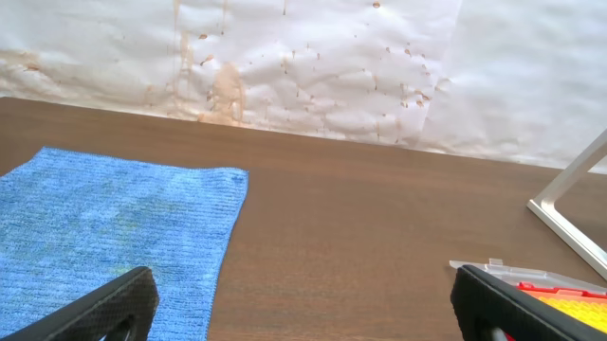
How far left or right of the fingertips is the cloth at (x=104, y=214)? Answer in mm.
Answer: Left: 232 millimetres.
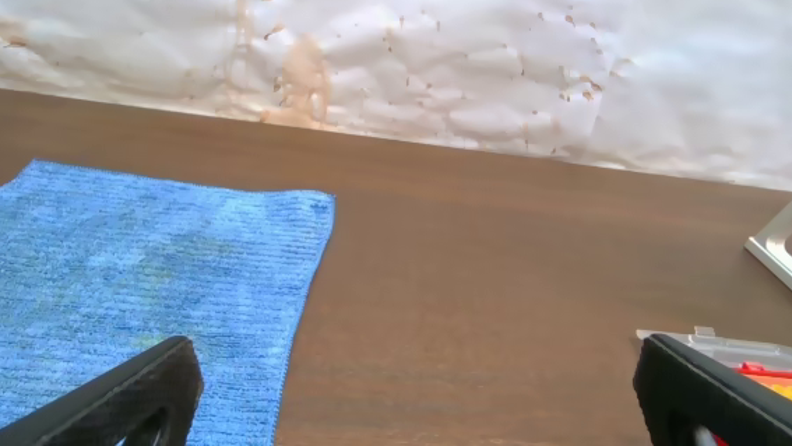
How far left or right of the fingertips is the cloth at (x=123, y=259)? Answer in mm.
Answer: Left: 232 millimetres.
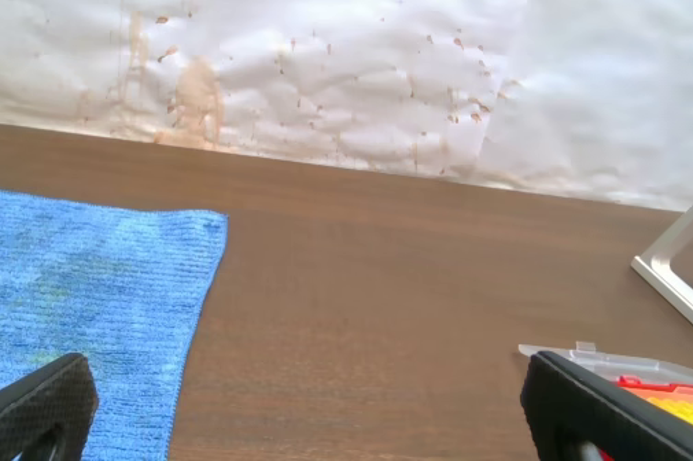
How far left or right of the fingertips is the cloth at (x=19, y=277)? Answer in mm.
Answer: Left: 232 millimetres.
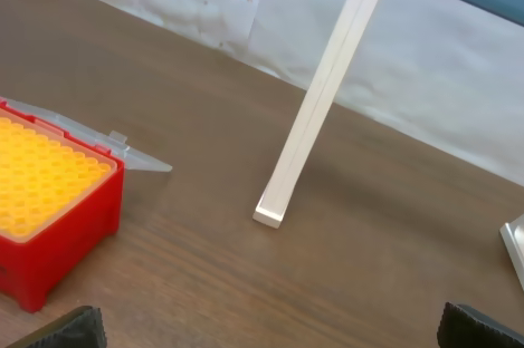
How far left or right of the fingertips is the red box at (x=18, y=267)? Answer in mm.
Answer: Left: 131 millimetres.
